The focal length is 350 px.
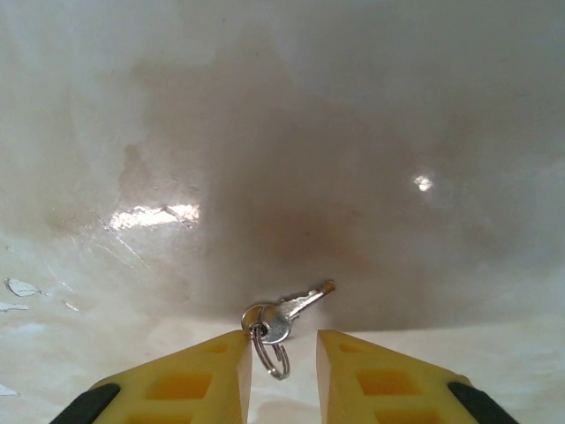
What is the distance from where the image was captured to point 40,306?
10.1 centimetres

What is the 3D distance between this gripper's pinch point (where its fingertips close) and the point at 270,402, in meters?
0.035

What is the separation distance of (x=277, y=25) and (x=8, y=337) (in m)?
0.123

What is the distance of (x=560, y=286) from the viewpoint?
84 mm

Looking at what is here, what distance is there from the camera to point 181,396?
0.235ft

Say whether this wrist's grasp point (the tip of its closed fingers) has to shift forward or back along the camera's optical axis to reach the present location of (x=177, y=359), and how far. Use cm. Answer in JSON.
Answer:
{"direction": "back", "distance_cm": 2.0}

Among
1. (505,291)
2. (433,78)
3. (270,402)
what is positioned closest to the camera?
(433,78)

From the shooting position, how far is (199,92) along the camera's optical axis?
6.8cm

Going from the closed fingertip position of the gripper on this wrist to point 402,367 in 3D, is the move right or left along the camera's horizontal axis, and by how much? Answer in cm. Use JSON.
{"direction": "right", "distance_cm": 2.4}

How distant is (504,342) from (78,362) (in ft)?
0.428

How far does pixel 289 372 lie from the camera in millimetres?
107

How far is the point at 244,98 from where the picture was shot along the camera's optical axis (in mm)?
68

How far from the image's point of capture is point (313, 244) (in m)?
0.083

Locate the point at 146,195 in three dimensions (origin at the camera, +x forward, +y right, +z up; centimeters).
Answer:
(8.1, -3.2, 0.5)

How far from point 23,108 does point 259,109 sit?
0.165 feet

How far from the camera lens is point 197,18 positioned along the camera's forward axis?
6.2 cm

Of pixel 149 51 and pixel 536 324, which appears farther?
pixel 536 324

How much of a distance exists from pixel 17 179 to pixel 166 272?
0.135ft

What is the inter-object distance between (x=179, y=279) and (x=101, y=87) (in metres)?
0.049

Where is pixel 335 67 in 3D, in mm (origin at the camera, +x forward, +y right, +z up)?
(64, 10, 28)

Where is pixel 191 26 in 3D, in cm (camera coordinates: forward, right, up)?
(6.3, -1.7, 3.4)

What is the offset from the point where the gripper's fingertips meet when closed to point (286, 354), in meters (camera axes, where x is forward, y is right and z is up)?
(0.010, 0.000, -0.006)

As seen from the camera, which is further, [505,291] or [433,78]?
[505,291]

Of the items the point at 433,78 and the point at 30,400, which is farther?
the point at 30,400

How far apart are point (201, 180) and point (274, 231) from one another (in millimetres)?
21

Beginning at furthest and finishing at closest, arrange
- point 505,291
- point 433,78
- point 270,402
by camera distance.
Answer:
point 270,402, point 505,291, point 433,78

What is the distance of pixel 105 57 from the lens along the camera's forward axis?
0.218 ft
